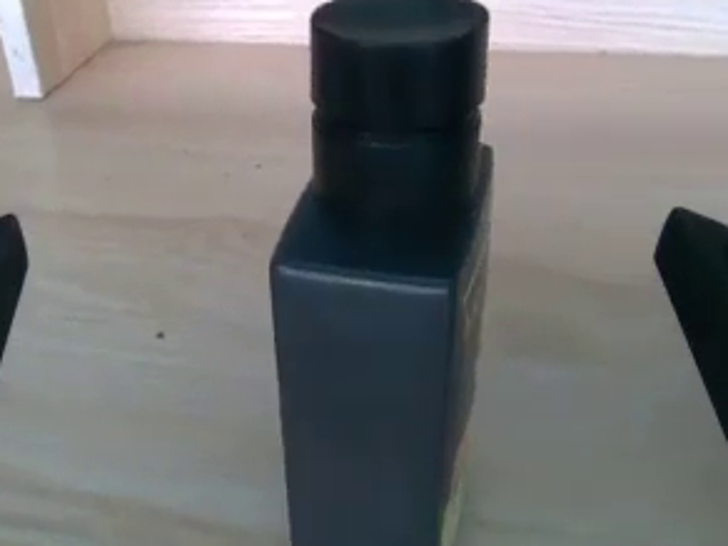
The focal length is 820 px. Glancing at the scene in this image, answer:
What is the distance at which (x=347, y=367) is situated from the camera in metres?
0.14

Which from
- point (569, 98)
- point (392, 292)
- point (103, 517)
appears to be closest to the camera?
point (392, 292)

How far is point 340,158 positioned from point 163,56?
410 millimetres

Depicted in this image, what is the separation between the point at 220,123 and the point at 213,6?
128 mm

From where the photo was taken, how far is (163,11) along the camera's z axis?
522 mm

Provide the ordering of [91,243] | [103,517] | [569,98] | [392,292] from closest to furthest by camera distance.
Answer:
1. [392,292]
2. [103,517]
3. [91,243]
4. [569,98]

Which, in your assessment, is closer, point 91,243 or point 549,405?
point 549,405

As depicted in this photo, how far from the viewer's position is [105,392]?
0.842 feet

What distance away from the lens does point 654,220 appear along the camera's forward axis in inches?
13.30

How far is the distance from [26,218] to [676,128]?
0.30 m

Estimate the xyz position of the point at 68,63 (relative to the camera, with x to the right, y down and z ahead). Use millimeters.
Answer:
(-181, -128, 488)

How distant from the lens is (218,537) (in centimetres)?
21.2

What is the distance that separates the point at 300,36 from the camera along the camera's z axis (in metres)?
0.51

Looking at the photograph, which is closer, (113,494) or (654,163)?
(113,494)

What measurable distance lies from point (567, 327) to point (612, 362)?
0.067 feet

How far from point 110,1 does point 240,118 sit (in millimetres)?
171

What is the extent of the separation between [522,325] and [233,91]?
0.25m

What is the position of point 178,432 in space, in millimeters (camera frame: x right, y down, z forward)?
(-56, 48, 242)

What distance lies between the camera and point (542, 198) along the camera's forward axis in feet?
1.16

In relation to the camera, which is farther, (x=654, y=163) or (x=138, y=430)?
(x=654, y=163)

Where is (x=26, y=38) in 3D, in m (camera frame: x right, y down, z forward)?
(-0.191, -0.132, 0.448)

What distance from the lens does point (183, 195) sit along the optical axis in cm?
36.3

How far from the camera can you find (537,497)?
0.23 metres
